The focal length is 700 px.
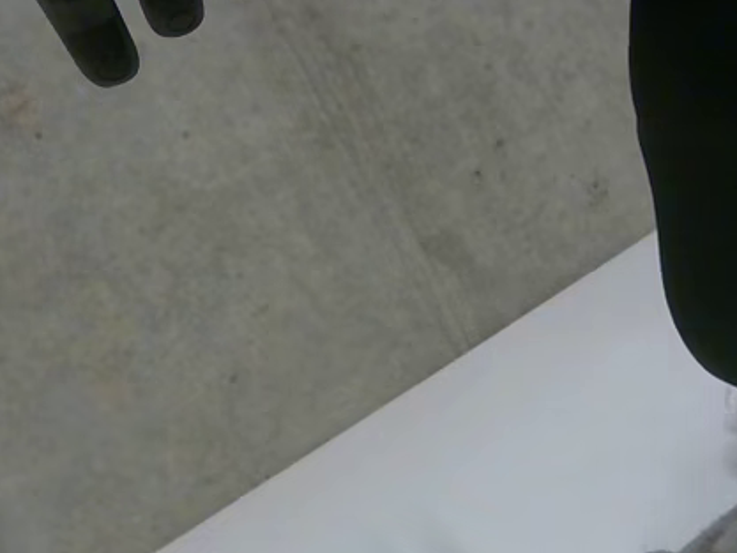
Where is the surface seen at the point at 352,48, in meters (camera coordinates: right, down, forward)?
(-0.015, -0.222, 0.665)

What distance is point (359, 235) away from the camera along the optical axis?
0.68m

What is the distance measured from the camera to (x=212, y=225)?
644 mm

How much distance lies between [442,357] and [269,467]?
0.653 ft

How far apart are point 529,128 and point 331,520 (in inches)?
16.91

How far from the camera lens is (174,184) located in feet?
2.08

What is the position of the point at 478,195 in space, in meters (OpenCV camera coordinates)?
(0.112, -0.083, 0.704)

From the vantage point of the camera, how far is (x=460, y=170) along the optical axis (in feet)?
2.29

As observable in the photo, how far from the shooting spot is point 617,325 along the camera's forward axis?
1.933 ft

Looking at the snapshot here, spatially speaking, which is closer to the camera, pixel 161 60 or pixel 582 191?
pixel 161 60

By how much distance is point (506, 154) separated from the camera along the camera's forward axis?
2.325 feet

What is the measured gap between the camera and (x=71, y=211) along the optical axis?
0.61m

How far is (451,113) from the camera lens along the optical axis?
0.69 meters

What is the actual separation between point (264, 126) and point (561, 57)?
12.65 inches

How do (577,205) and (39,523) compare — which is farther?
(577,205)

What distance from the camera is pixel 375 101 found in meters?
0.67

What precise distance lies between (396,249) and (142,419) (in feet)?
0.94

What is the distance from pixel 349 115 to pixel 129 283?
0.26 metres

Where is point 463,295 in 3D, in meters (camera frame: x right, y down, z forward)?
(0.097, 0.019, 0.706)

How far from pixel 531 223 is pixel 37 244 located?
18.58 inches

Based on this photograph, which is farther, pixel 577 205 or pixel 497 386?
pixel 577 205
